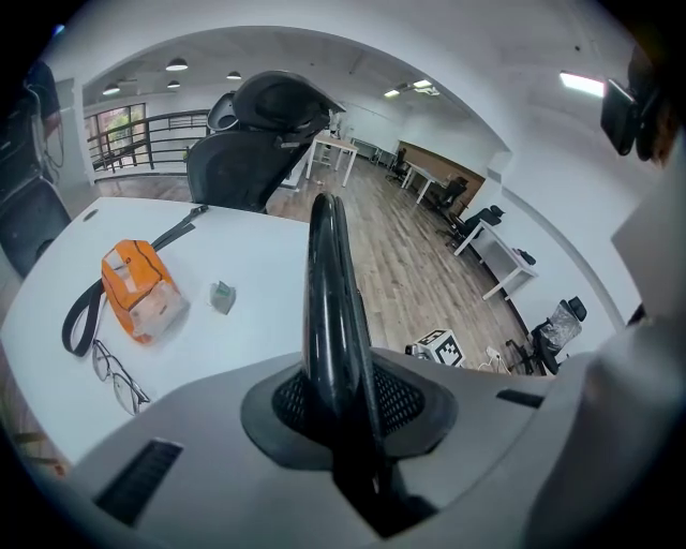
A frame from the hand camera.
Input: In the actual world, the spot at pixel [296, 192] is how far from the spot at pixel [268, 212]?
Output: I'd say 74cm.
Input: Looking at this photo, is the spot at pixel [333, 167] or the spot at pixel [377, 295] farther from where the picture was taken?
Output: The spot at pixel [333, 167] is the more distant one.
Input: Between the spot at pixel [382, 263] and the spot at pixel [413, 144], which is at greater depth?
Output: That's the spot at pixel [413, 144].
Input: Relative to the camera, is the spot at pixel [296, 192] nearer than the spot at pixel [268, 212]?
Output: no
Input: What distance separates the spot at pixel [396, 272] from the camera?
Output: Roughly 165cm from the viewpoint.
